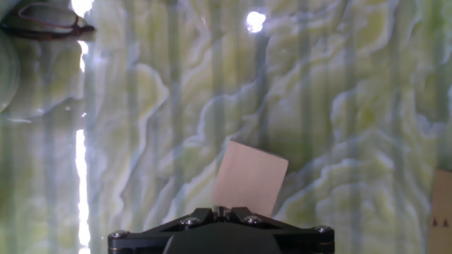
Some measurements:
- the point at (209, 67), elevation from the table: 0.00 meters.
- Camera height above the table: 0.29 meters.
